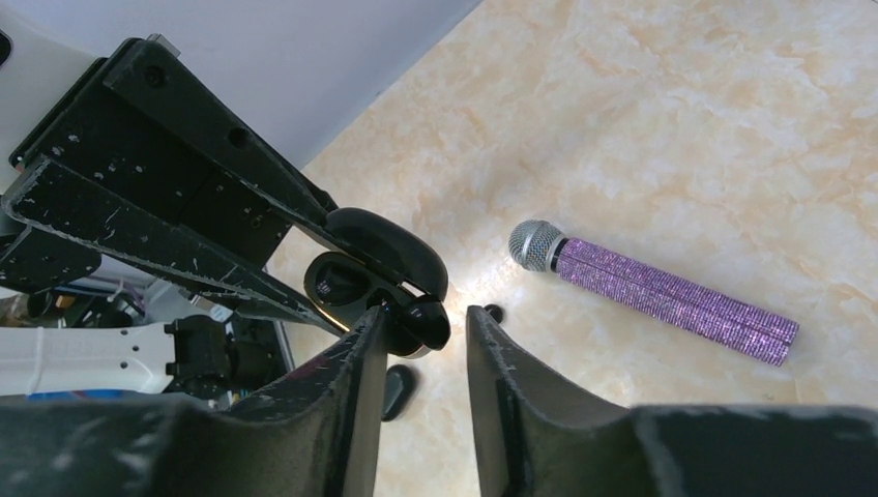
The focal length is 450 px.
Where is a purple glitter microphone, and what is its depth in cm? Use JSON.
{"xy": [739, 325], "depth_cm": 33.3}
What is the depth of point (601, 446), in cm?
3.7
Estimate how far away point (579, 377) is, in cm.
41.6
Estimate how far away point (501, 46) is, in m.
0.561
